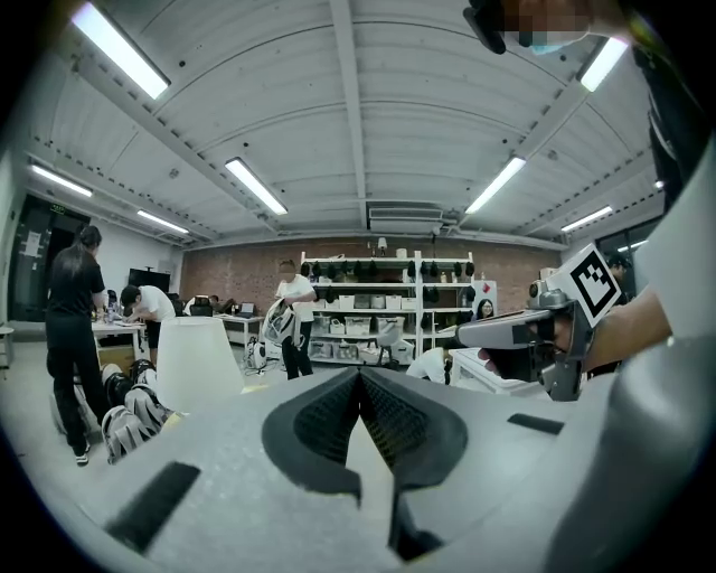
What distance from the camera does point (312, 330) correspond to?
2817mm

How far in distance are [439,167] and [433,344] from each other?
2673mm

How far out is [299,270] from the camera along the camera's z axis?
3654 mm

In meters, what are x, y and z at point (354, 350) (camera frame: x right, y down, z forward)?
(-0.060, 1.091, 2.676)

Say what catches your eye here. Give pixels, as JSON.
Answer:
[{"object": "lampshade", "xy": [199, 364]}]

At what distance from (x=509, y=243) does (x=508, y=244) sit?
48mm

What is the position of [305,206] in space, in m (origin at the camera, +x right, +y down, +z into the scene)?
(-1.007, -1.531, 3.037)

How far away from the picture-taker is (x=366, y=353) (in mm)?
2199

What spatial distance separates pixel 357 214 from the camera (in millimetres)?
3358

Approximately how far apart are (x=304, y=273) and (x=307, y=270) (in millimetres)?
72

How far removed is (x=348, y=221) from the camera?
12.030ft

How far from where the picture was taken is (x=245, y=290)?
366.8 cm

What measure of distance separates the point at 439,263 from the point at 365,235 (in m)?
1.638

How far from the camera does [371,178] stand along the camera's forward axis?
2286 mm

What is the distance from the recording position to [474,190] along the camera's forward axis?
226.2cm

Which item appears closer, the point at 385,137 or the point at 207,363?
the point at 207,363

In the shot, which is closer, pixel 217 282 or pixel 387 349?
pixel 387 349

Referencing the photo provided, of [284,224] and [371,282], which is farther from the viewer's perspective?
[284,224]
